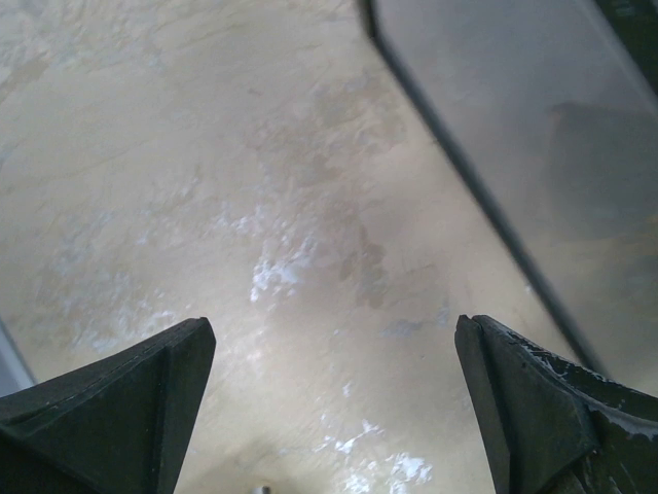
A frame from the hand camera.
(1) What's the depth to pixel <46, 327>?
(a) 1.576 metres
(b) 0.190 metres
(c) 0.778 metres
(d) 0.384 metres
Solution: d
(2) For my depth test, please say which of pixel <483, 383> and pixel <376, 300> is the farther object.
(a) pixel <483, 383>
(b) pixel <376, 300>
Solution: b
(3) Pixel <95, 389> vs pixel <41, 105>, which is nearer the lens?
(a) pixel <41, 105>
(b) pixel <95, 389>
Solution: b
(4) Along the viewing direction, how far away is pixel <6, 219>?
(a) 0.215 metres
(b) 0.391 metres
Solution: b
(5) Depth to pixel <121, 188>, please.
(a) 0.396 metres
(b) 0.255 metres
Solution: a
